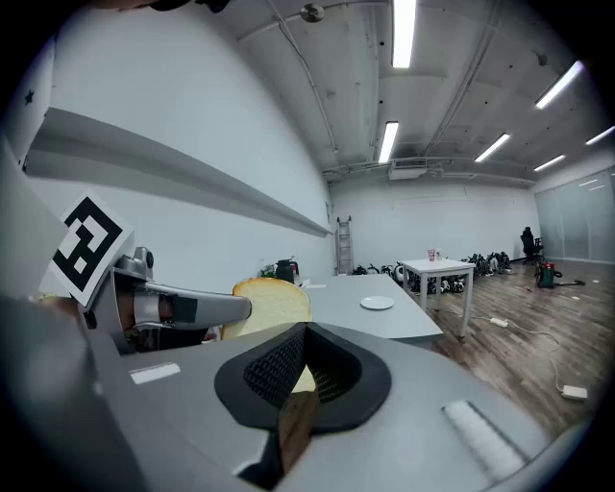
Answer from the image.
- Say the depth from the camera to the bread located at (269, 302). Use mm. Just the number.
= 161
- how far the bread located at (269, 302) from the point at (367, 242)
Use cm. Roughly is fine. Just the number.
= 398
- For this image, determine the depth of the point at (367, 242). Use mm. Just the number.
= 3771
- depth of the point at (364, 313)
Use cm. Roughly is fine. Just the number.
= 53
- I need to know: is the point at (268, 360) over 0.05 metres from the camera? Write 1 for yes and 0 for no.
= 1
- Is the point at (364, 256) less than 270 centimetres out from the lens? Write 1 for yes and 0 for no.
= 0
